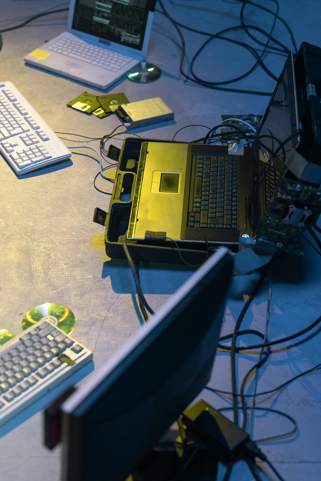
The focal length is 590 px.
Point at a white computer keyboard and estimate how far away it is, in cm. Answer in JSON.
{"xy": [89, 53], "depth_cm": 199.4}
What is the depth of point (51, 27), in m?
2.17
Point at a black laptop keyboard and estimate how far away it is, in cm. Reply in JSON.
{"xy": [214, 193], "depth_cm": 150.8}
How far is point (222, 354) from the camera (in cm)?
129.7
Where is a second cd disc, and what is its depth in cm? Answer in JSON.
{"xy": [51, 316], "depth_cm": 133.0}
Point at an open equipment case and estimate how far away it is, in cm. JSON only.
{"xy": [123, 213], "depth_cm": 151.7}
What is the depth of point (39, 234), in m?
1.49
